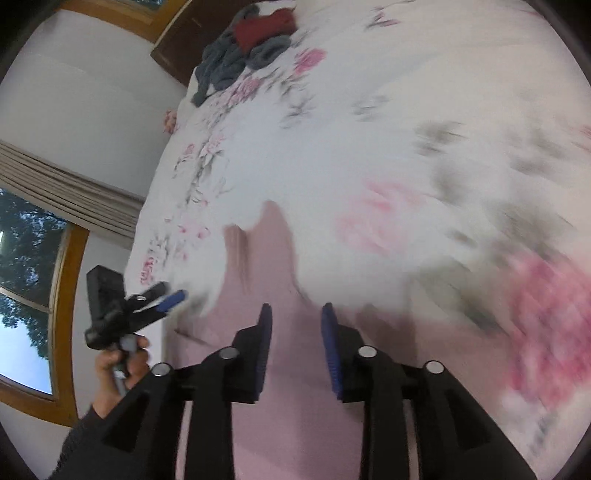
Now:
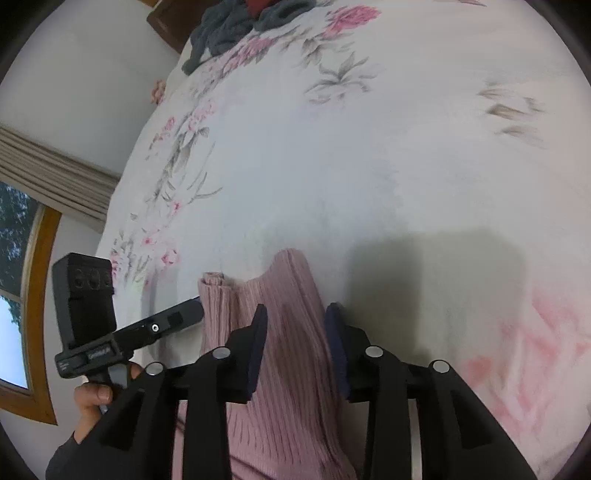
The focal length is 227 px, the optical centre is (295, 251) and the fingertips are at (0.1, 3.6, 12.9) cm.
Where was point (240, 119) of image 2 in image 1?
[244, 143]
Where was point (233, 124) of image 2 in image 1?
[240, 146]
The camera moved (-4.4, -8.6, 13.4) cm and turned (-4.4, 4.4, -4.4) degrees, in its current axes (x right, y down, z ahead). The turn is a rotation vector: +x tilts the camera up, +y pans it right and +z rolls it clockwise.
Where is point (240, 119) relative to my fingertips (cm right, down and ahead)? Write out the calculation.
In image 1: (244, 143)
Lens distortion: too large to triangulate
Depth ≈ 25.8 cm
Right of the camera ≈ -7.3 cm
Down from the camera ≈ -17.7 cm
Offset = (right, down, depth) - fingertips = (-7.3, -17.7, 25.8) - (0.1, 3.6, 12.9) = (-7.4, -21.3, 12.9) cm
Would closing now pinch that exact spot? no
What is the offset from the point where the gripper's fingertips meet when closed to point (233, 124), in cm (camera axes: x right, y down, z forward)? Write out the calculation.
In image 1: (240, 146)
Lens distortion: too large to triangulate
Depth ≈ 26.5 cm
Right of the camera ≈ -8.4 cm
Down from the camera ≈ -17.3 cm
Offset = (right, down, depth) - fingertips = (-8.4, -17.3, 26.5) - (0.1, 3.6, 12.9) = (-8.5, -20.9, 13.6) cm
Would closing now pinch that exact spot? no
